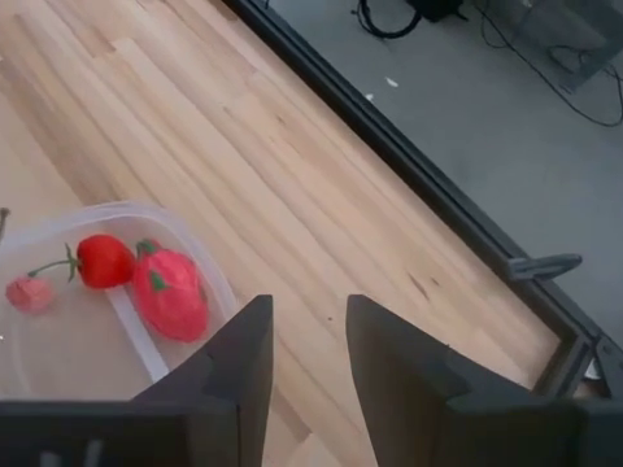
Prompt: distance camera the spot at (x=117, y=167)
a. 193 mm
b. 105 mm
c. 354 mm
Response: c

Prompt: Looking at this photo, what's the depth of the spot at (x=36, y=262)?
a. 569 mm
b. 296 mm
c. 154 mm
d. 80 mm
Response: b

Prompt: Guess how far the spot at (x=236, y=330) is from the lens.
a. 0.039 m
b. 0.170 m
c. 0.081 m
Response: c

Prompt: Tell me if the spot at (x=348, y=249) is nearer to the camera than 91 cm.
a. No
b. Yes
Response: b

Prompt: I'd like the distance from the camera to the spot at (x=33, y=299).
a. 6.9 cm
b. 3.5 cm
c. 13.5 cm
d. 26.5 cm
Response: d

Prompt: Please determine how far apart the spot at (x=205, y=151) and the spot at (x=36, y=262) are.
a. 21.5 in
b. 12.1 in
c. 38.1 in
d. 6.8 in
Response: d

